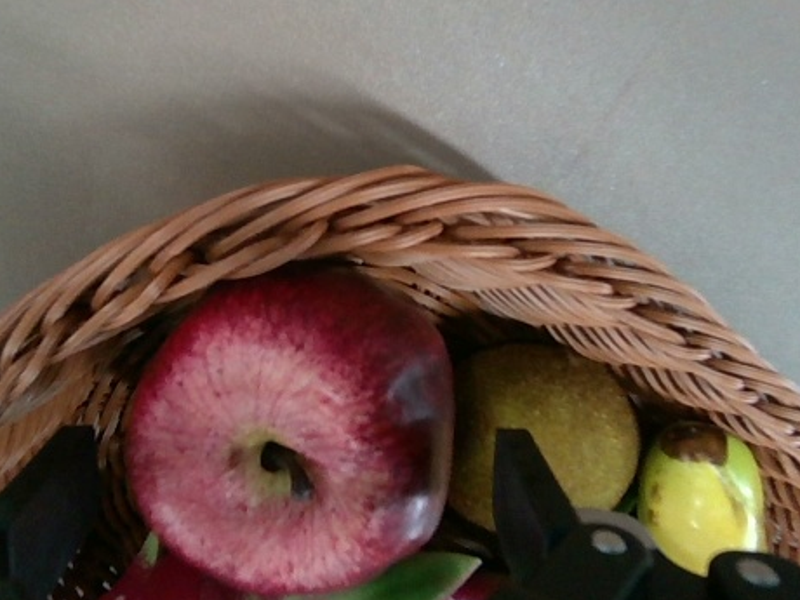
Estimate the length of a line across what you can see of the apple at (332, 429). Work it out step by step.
Physical span ~ 7.2 cm
Endpoints: (127, 429), (453, 429)
Span in the image = 453 - 127 = 326 px
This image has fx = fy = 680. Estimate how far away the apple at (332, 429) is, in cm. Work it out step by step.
Depth = focal length * physical span / span in the image = 680 * 7.2 / 326 = 15.0 cm
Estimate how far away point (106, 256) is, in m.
0.138
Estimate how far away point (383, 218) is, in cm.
14.4
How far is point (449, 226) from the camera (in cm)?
15.2
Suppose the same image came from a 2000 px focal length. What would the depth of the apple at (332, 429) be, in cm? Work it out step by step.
Depth = focal length * physical span / span in the image = 2000 * 7.2 / 326 = 44.2 cm
